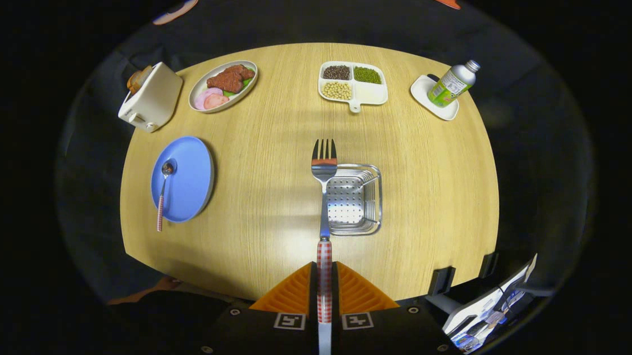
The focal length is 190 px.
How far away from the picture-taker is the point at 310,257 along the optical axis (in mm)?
293

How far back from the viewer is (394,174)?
12.28 inches

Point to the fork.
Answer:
(324, 205)

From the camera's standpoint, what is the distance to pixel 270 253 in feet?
0.977

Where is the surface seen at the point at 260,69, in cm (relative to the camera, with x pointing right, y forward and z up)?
(-14.8, 39.1, 32.9)

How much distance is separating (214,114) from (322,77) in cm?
26.2

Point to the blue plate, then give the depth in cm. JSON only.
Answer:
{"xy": [190, 177], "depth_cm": 32.9}

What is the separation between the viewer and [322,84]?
0.348 m

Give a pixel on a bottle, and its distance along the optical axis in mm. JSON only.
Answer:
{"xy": [454, 82], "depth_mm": 243}

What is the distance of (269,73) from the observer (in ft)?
1.257

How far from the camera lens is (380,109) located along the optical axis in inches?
13.32

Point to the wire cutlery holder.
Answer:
(359, 200)

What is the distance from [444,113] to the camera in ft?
1.084

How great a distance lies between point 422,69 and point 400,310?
1.923 ft

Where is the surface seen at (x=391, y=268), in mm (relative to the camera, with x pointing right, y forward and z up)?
(138, 281, -191)

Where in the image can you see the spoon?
[163,194]

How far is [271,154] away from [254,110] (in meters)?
0.125

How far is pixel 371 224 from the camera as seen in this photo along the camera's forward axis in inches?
11.39

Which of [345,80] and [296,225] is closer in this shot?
[296,225]

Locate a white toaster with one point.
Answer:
(150,96)

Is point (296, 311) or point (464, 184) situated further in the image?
point (464, 184)

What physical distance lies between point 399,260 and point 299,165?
0.894ft
